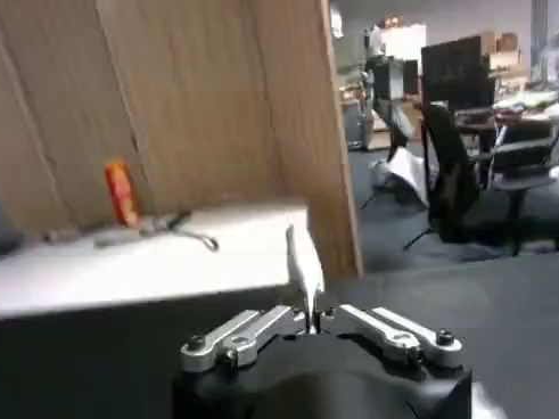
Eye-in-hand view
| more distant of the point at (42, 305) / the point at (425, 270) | The point at (42, 305). |
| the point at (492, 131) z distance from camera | 2.11 metres. |
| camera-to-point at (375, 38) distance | 3.62 metres. |
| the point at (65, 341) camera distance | 0.64 metres. |
